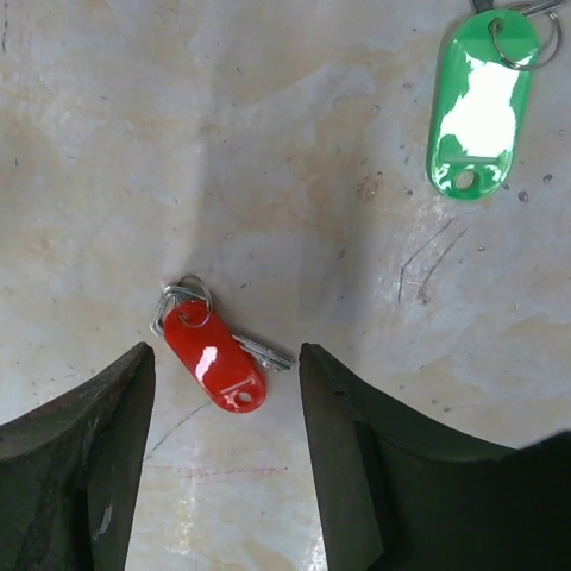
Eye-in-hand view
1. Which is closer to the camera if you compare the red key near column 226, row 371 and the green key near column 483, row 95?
It's the green key.
